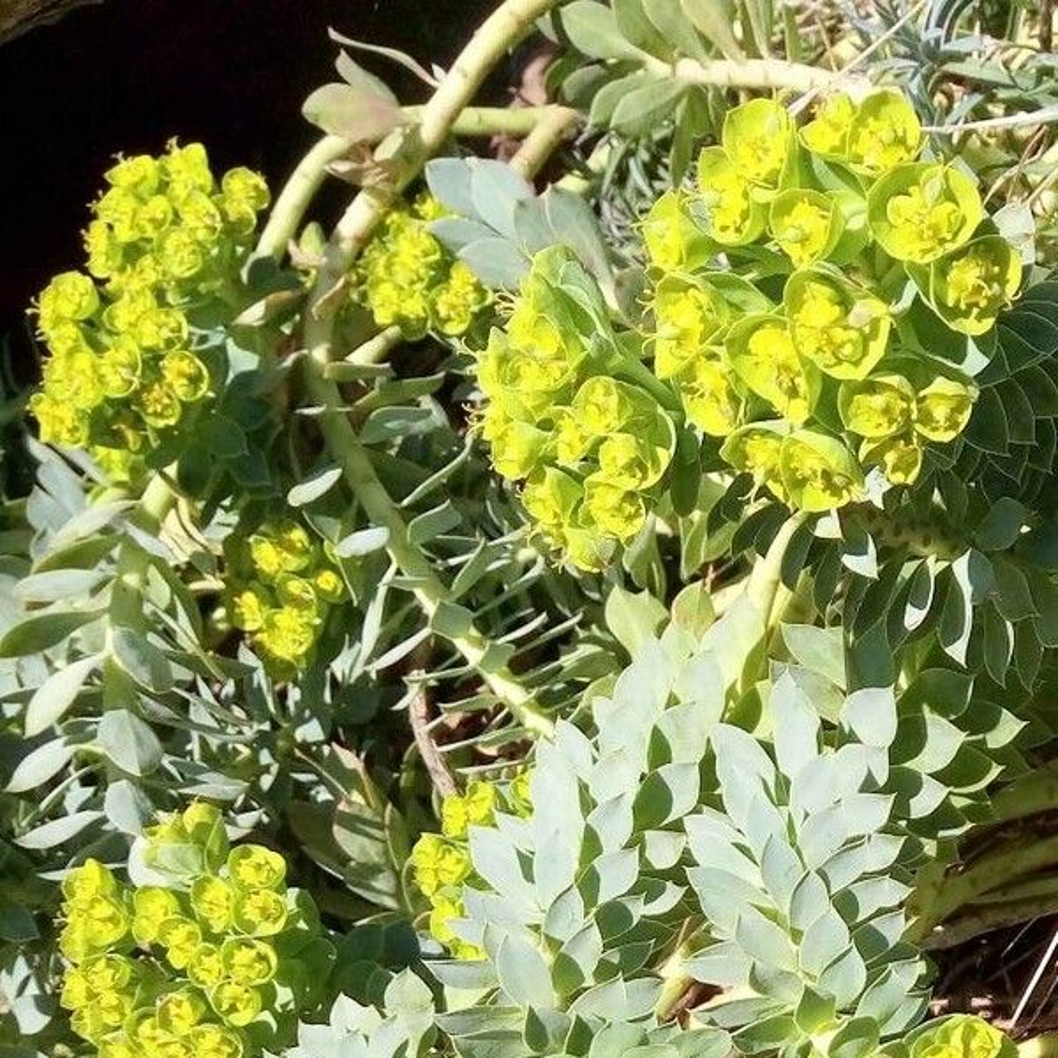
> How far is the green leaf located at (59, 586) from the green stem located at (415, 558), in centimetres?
approx. 7.9 cm
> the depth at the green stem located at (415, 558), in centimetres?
approx. 48.6 cm
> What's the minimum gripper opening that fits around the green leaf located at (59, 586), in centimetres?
approx. 0.7 cm
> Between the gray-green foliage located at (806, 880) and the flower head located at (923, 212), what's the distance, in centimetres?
approx. 11.9 cm
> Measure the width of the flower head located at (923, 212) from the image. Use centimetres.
approx. 1.9 cm
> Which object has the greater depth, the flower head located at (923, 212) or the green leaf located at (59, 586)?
the green leaf
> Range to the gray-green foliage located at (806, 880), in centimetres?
approx. 38.4 cm
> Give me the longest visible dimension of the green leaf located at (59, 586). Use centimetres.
approx. 2.1 cm
